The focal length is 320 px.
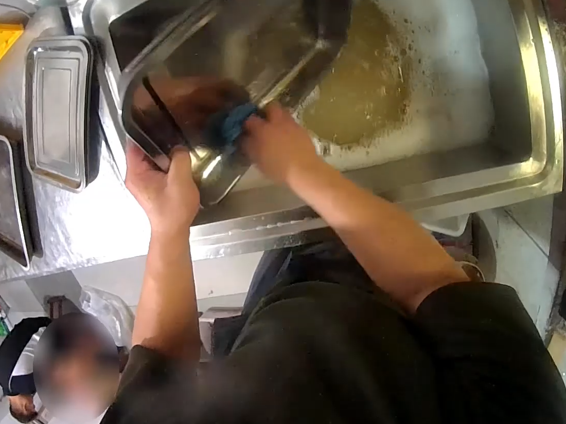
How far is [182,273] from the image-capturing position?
345 mm

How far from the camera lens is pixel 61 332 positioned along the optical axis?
5.617ft

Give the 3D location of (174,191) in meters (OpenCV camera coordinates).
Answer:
(-0.108, -0.021, 0.305)

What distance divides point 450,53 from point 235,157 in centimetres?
47.1

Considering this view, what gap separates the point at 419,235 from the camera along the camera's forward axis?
34.1 cm

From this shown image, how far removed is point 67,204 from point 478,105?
919 millimetres

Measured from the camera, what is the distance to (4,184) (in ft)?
2.065

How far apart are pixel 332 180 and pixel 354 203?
0.041 m

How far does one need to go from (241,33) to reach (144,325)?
2.184ft

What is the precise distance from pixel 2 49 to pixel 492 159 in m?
1.160

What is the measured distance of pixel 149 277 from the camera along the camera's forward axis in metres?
0.343

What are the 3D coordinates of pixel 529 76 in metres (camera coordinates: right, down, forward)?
(0.397, -0.211, 0.353)

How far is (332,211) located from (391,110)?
0.322m

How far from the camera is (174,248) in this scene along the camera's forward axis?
1.079 feet

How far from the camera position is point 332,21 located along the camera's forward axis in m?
0.466

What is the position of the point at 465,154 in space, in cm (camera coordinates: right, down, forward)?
(39.8, -12.2, 59.9)

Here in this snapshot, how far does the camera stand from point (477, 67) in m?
0.505

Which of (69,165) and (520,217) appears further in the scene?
(520,217)

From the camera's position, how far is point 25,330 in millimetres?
1483

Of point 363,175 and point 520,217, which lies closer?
point 363,175
